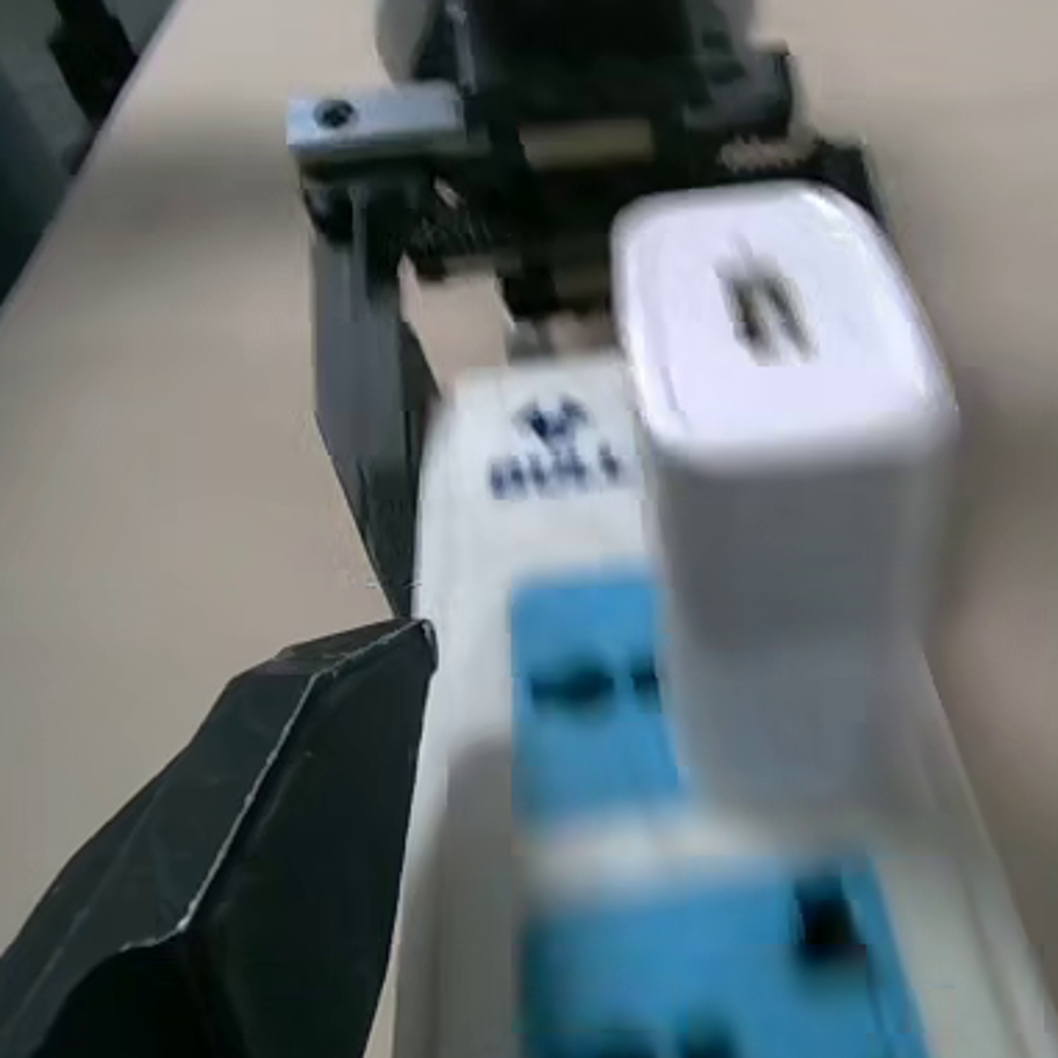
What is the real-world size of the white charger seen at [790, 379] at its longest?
Looks like 0.059 m.
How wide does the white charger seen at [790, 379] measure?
Looks like 0.023 m.
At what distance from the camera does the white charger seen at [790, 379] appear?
It's roughly 0.086 m from the lens.
